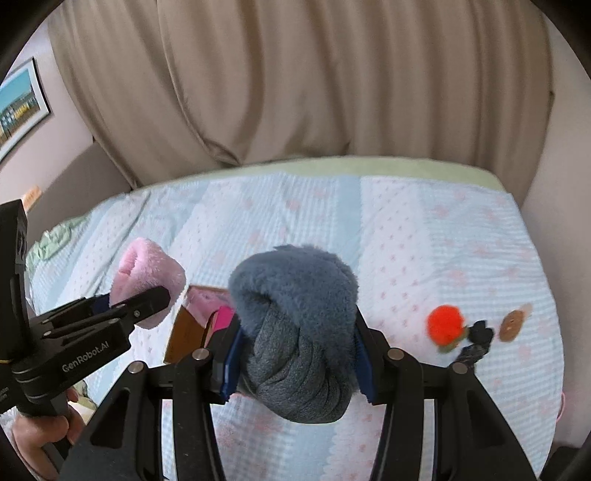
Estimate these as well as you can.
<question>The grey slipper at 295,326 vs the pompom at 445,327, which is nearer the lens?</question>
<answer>the grey slipper</answer>
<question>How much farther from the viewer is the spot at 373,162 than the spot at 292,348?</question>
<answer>59.7 centimeters</answer>
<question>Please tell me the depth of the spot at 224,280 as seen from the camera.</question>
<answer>53.2 centimeters</answer>
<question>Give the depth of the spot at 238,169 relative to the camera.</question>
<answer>84.2 centimeters</answer>
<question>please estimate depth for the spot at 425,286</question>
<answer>40.1 centimeters</answer>
